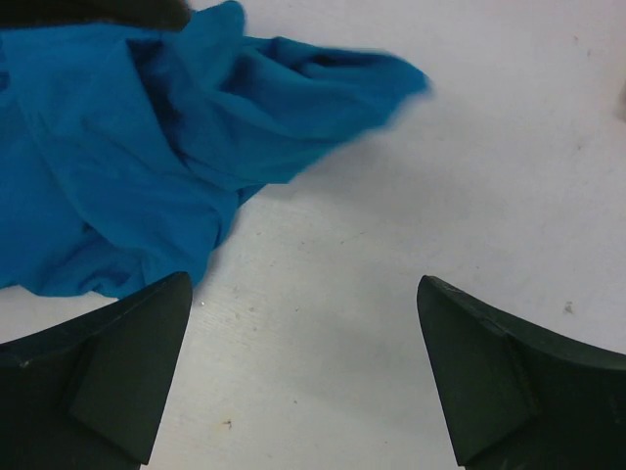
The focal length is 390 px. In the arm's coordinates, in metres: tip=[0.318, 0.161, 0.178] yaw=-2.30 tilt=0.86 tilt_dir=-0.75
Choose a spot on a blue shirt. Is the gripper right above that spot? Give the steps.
Blue shirt: pixel (128, 166)
Where the gripper would land: (302, 253)
Gap right in the picture ~ -0.134 m
Gap up in the picture ~ 0.068 m
Picture right, in the arm's axes = (cos(yaw), sin(yaw)) = (cos(-2.30), sin(-2.30)) = (-0.666, -0.746)
Picture up, in the arm's axes = (-sin(yaw), cos(yaw)) = (0.746, -0.666)
Move = gap right * picture right + gap up * picture up = -0.134 * (-0.666, -0.746) + 0.068 * (0.746, -0.666) = (0.140, 0.055) m
Goal = tip + move = (0.318, 0.161) + (0.140, 0.055) = (0.458, 0.216) m
Length of the move = sqrt(0.140**2 + 0.055**2) = 0.150 m
Lined up (within 0.02 m)? 0.150 >= 0.02, so no
